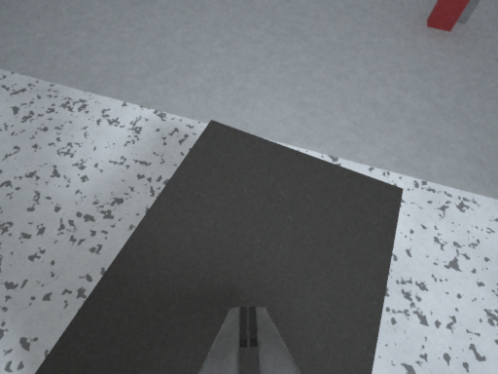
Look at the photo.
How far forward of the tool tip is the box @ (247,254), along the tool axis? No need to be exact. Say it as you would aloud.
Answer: three centimetres
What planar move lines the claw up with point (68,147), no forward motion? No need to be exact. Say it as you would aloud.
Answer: left sixteen centimetres and up four centimetres
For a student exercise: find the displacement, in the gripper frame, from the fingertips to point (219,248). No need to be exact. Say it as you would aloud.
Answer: left one centimetre, up one centimetre and forward three centimetres
